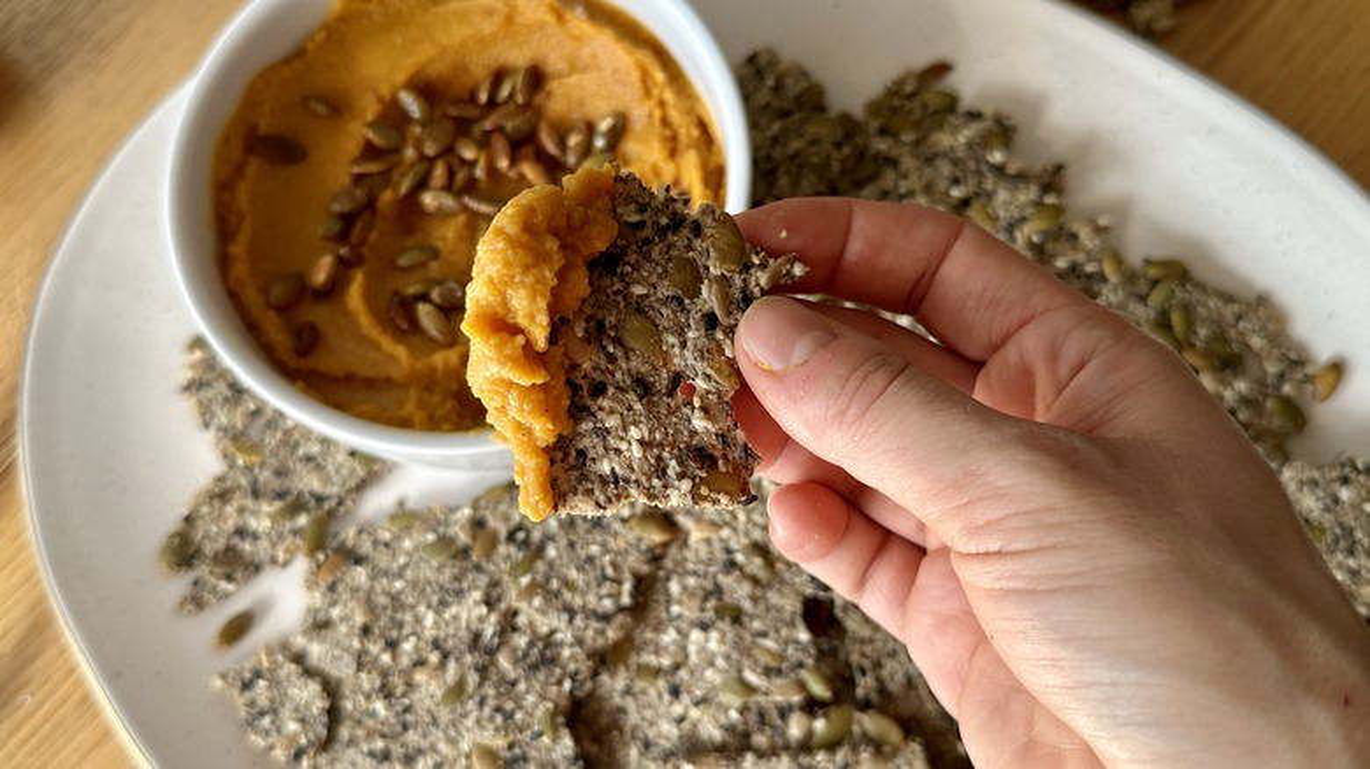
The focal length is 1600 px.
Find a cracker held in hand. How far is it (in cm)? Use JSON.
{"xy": [613, 344], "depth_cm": 26.5}
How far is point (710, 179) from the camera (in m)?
0.324
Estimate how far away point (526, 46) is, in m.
0.338
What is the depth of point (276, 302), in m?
0.324
